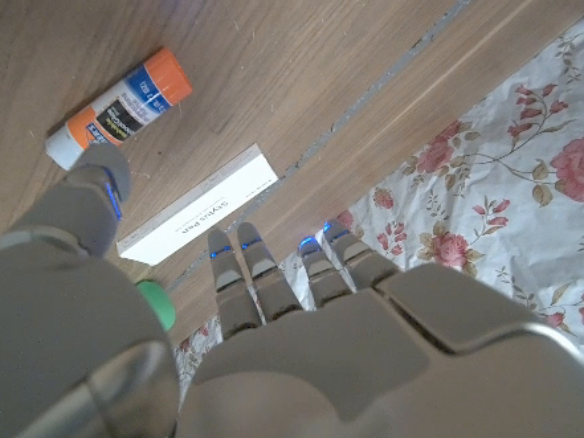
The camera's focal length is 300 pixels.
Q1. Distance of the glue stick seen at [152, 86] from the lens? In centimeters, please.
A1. 18.1 cm

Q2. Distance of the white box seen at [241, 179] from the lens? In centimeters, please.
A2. 31.9 cm

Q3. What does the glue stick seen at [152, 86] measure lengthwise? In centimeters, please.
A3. 10.0 cm

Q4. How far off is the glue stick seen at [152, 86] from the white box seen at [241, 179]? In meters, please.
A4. 0.145 m

